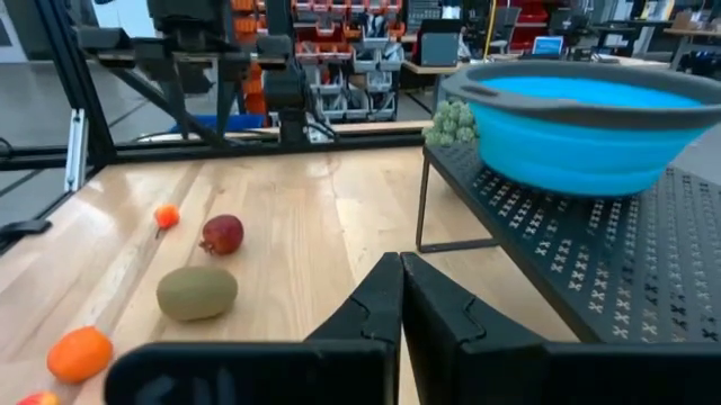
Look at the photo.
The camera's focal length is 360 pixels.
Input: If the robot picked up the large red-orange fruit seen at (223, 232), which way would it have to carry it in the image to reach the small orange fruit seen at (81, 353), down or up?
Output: Down.
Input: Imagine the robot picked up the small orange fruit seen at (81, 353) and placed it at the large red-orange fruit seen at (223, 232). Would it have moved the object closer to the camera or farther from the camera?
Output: Farther.
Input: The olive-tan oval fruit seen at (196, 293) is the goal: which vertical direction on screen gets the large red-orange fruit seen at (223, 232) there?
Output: Down.
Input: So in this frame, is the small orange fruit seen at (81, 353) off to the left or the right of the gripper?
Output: Left.
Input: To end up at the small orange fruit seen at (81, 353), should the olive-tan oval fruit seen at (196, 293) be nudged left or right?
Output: Left.
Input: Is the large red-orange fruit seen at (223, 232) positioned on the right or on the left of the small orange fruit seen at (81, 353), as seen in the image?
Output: Right.
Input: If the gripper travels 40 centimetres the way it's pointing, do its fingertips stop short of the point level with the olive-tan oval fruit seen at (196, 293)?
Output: Nope.
